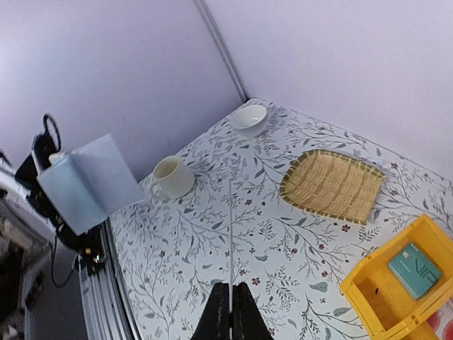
Would the gripper have to move left or right to meet the yellow bin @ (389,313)?
right
in gripper-cam coordinates, is the yellow bin an up move or a down move?
down
Along the approach axis only, how far from the fingertips to the yellow bin, in mm? Roughly is fine.
89 mm
